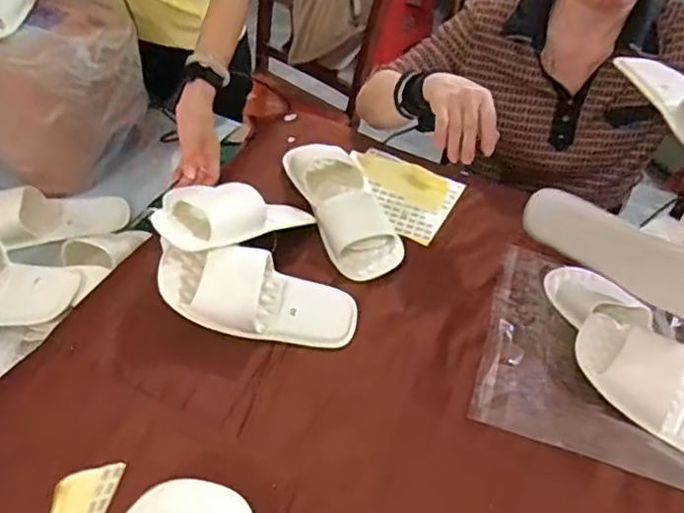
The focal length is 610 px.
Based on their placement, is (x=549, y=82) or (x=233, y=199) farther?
(x=549, y=82)

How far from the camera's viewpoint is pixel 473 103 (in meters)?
0.793

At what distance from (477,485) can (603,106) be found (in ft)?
2.082

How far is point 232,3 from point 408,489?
69.9 cm

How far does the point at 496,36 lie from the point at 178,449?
76.2 cm

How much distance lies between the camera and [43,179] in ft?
3.135

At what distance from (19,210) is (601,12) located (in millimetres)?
905

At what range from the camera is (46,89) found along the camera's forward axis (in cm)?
88.5

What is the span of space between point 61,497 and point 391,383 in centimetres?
36.8

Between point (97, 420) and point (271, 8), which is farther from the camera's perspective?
point (271, 8)

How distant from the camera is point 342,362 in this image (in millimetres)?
718

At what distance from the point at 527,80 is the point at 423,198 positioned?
260 mm

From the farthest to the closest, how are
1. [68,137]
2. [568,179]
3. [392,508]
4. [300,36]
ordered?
[300,36] > [568,179] > [68,137] > [392,508]

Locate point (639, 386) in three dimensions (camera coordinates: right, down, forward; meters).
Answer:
(0.332, 0.145, 0.685)

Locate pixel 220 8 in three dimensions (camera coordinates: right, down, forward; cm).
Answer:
(-17.5, -35.7, 88.3)

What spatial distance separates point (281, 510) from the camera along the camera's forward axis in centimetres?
59.2

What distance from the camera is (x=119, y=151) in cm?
104.3

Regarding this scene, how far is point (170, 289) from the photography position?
2.301 ft

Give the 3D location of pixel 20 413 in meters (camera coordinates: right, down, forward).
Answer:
(-0.328, 0.160, 0.625)

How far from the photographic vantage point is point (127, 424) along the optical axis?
0.631 m

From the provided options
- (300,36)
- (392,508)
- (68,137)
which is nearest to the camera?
(392,508)

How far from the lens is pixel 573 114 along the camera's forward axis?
3.198 feet

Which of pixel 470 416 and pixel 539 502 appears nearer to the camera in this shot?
pixel 539 502
